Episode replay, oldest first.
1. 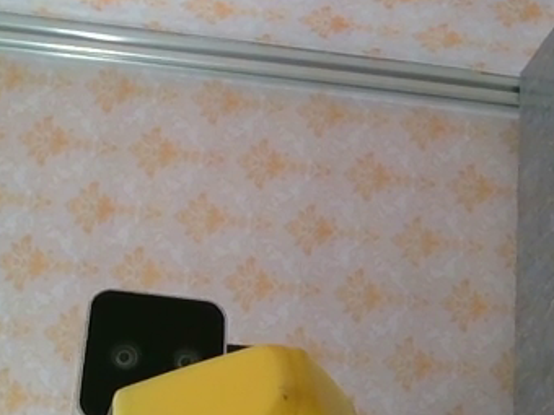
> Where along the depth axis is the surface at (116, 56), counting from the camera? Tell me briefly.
0.771 m or so.
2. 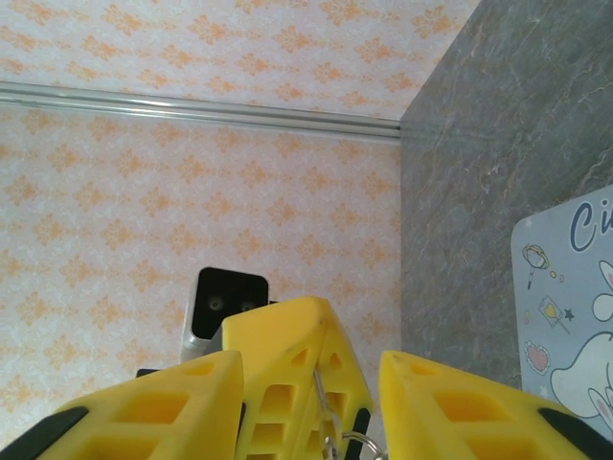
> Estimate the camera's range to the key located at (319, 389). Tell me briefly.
Approximately 0.114 m.
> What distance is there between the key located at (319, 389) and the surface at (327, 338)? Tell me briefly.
approx 0.016 m
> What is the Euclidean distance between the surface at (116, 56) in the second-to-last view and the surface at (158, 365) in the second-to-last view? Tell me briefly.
Best guess: 0.631 m.
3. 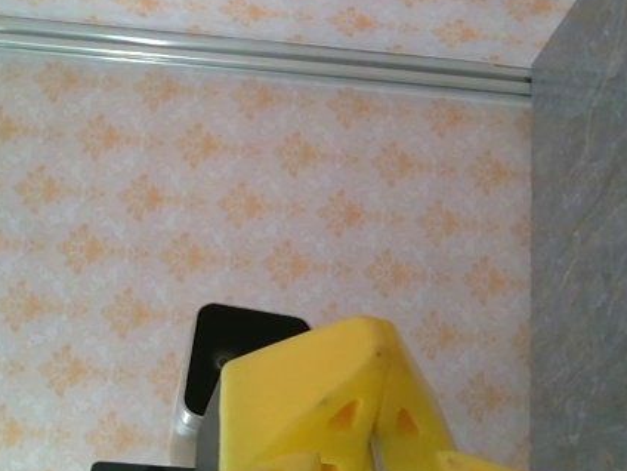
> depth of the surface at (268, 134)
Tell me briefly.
About 0.745 m.
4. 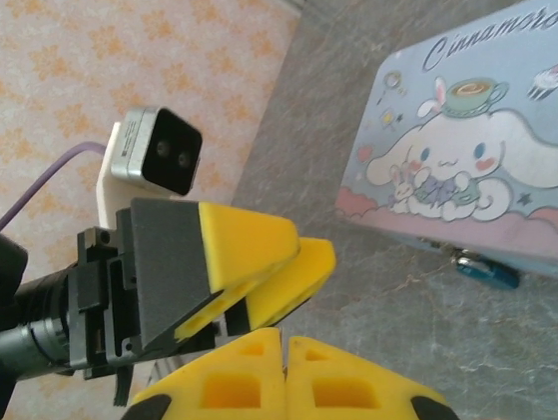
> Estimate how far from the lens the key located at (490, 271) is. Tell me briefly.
It's 0.212 m away.
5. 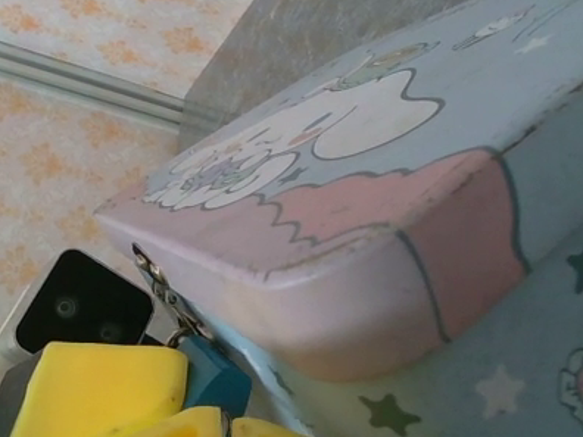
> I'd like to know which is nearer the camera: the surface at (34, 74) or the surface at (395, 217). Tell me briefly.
Closer: the surface at (395, 217)
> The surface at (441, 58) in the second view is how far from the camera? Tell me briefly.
Depth: 0.557 m.
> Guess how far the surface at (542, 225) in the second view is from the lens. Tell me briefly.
That's 0.205 m.
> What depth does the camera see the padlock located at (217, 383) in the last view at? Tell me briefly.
The padlock located at (217, 383) in the last view sits about 0.111 m away.
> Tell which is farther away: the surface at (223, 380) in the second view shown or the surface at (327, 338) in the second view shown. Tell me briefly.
That would be the surface at (327, 338) in the second view shown.
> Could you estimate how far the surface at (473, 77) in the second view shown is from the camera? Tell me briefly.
About 0.446 m.
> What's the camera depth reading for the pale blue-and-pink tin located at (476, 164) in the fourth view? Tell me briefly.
It's roughly 0.186 m from the lens.
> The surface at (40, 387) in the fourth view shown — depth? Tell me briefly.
0.665 m or so.
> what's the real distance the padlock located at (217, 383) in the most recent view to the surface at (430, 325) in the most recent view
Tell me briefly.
Approximately 0.056 m.
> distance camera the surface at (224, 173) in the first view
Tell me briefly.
That's 0.750 m.
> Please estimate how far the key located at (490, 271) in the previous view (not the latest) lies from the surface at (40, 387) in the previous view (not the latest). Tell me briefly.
About 0.737 m apart.
